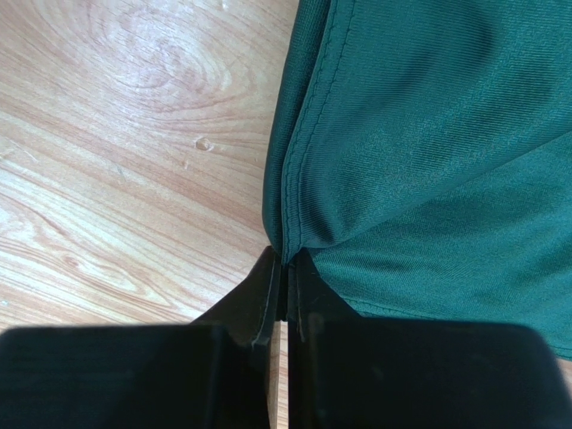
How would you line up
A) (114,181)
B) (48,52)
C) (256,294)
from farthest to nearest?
(114,181), (48,52), (256,294)

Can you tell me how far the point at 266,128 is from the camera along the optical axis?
130 mm

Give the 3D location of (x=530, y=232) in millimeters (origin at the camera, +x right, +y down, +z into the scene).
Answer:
(93, 7, 146)

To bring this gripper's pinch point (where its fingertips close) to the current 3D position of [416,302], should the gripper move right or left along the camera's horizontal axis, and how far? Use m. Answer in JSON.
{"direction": "right", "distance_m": 0.058}

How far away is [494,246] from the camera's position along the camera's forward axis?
14.9 centimetres

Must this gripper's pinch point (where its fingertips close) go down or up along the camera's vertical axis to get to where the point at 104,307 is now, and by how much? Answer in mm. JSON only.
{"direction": "down", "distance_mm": 24}

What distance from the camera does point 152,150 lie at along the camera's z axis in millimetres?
133

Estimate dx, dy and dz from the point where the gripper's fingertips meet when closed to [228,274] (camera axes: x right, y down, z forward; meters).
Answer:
(-0.022, 0.008, 0.009)

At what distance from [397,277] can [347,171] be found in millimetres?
52

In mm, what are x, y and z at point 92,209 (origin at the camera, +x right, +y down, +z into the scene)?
(-73, -2, 144)

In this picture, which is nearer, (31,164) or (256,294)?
(256,294)

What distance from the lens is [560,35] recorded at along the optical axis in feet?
0.380

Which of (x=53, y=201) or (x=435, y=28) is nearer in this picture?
(x=435, y=28)

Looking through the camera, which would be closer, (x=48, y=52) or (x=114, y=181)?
(x=48, y=52)

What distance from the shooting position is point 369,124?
0.423ft

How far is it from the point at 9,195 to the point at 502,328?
16.4cm

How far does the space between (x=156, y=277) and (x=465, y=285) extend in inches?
5.07

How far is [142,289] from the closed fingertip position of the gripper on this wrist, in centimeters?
6.3

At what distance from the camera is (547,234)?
0.483ft

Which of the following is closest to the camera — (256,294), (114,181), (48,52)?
(256,294)

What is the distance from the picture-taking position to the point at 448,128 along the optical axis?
0.128 metres

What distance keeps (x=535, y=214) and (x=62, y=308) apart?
197 mm

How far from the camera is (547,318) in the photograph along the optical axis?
0.168 meters

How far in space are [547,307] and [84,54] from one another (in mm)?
203

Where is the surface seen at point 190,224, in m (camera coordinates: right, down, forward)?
(-0.036, 0.004, 0.147)

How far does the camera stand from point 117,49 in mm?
118
